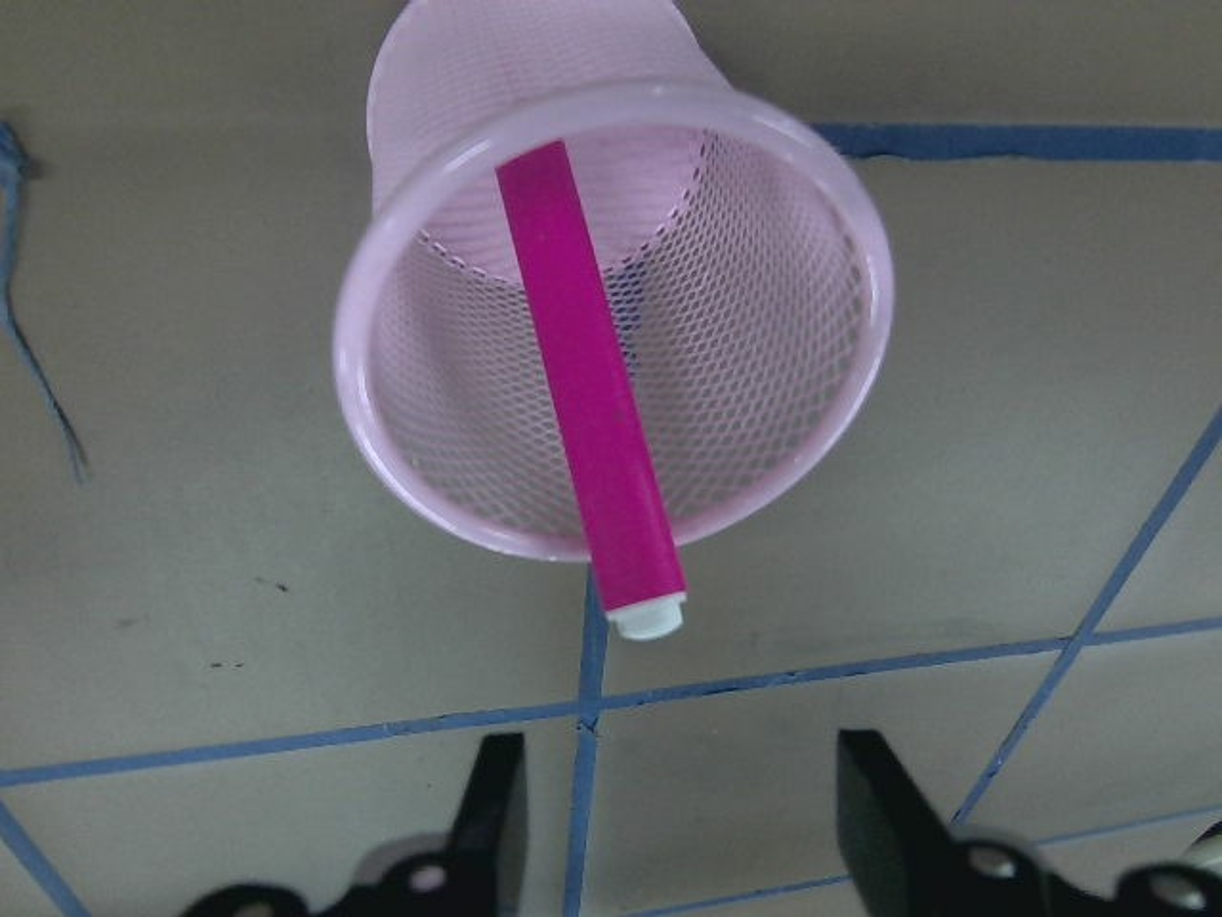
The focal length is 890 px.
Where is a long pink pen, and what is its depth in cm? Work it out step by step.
Pixel: (587, 411)
Opposite edges: (553, 403), (631, 384)
Size in the image = sqrt((631 - 553)^2 + (403 - 384)^2) = 80 px
True size: about 1.4 cm
Distance from the camera = focal length * true size / size in the image = 890 * 1.4 / 80 = 15.6 cm
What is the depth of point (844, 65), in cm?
21.8
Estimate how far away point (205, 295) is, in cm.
22.6
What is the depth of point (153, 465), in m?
0.26
